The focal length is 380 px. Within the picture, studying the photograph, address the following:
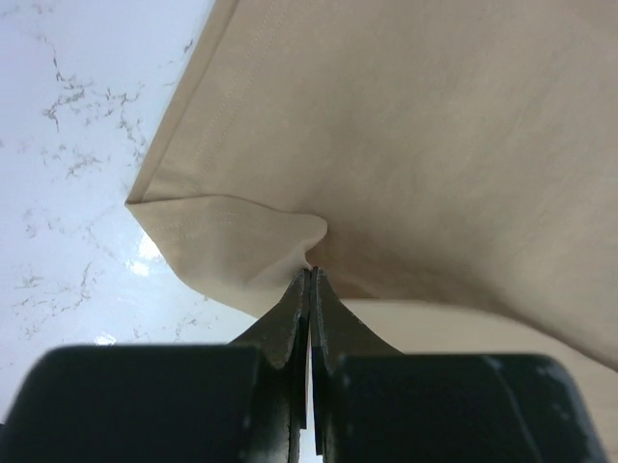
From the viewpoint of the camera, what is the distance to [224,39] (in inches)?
7.28

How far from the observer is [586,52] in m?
0.20

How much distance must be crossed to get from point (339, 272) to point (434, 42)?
0.443 feet

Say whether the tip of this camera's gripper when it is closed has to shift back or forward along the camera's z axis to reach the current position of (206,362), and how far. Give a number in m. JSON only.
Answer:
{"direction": "back", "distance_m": 0.116}

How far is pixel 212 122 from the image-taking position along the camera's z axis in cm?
19.6

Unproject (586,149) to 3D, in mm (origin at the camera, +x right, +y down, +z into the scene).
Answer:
(160, -49, 220)

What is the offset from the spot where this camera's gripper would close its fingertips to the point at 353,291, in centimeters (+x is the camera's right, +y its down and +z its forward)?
(2.6, 1.7, 8.2)

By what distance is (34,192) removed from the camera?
19.8 centimetres

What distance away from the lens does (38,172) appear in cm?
19.5

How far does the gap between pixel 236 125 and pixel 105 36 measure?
0.07 metres

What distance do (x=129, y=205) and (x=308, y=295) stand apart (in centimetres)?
13.3

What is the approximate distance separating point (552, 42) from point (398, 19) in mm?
86

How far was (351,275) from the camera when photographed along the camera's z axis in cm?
22.9

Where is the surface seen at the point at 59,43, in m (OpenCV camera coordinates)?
(-0.122, -0.091, 0.179)

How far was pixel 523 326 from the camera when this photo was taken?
0.25 metres

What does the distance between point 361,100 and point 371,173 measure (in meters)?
0.04

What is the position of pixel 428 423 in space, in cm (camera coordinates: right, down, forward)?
(0.9, 1.5, 3.0)

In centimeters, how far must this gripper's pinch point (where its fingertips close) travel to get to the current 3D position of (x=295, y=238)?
6.3

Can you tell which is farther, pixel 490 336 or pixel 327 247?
pixel 490 336

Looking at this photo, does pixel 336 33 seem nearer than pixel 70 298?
Yes

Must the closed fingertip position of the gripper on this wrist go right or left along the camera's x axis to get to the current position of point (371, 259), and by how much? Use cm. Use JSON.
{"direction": "right", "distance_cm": 3.6}

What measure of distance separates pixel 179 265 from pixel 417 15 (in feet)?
0.59

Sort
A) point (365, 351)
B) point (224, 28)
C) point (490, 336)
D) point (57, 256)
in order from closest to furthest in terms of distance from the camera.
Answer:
point (365, 351) < point (224, 28) < point (57, 256) < point (490, 336)

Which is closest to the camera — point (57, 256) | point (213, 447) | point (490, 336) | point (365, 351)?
point (213, 447)

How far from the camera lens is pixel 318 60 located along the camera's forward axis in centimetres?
19.2

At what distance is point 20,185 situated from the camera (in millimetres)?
196

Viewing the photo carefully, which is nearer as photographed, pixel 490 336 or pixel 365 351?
pixel 365 351
